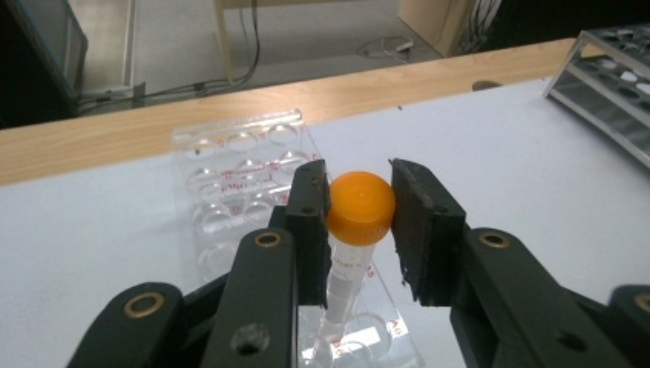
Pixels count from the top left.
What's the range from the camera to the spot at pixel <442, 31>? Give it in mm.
1735 mm
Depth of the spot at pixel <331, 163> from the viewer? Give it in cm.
28.2 cm
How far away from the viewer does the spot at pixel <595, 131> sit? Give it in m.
0.334 m
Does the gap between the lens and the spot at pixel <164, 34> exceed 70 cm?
Yes
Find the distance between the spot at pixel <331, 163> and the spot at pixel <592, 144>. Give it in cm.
25.7 cm
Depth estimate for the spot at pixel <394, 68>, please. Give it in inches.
17.0 in
